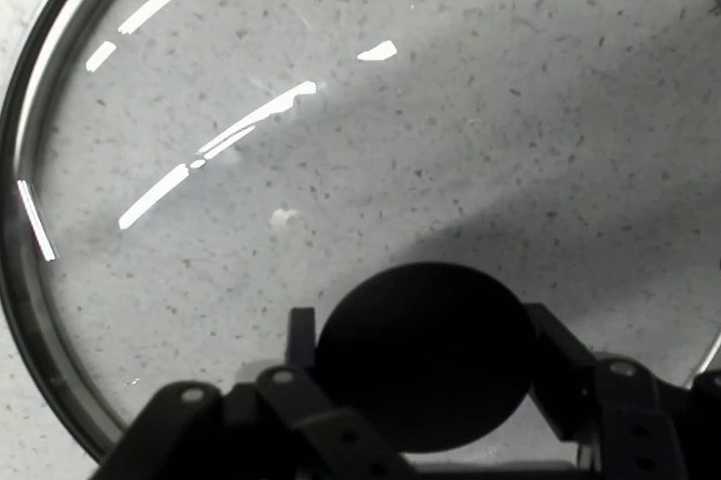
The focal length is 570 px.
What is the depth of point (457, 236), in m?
0.206
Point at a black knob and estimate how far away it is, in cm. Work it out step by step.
Position in the image: (429, 368)
Edge pixels: (351, 290), (510, 416)
Span in pixels = √((510 − 351)² + (416 − 290)²) = 203 px
Real span ≈ 5.3 cm
Depth = focal length × real span / span in pixels = 570 × 5.3 / 203 = 14.9 cm
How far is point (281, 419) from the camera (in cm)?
10.6
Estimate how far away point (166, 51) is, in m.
0.182
